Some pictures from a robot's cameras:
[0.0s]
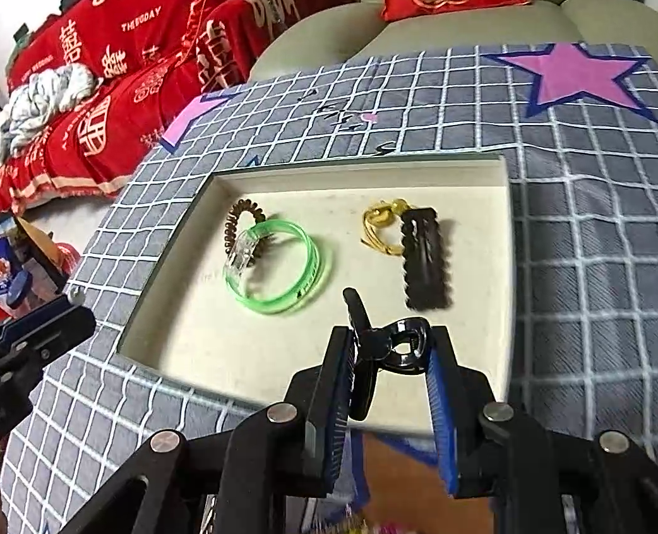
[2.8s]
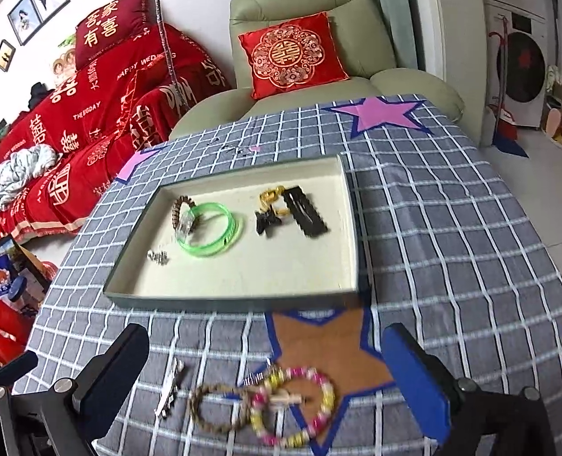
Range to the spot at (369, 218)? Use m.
0.309 m
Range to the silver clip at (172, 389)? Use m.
0.210 m
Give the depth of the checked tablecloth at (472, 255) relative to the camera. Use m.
0.239 m
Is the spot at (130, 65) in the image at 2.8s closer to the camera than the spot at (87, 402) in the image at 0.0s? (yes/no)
no
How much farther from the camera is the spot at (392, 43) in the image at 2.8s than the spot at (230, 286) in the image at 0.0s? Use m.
0.722 m
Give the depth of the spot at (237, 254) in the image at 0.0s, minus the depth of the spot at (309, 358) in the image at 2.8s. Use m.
0.097 m
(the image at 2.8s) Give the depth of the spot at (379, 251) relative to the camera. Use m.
0.274 m
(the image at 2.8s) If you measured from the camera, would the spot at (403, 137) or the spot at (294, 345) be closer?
the spot at (294, 345)
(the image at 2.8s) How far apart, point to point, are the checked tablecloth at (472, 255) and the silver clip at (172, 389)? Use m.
0.330 m
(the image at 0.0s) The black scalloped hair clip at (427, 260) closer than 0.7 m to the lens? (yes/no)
yes
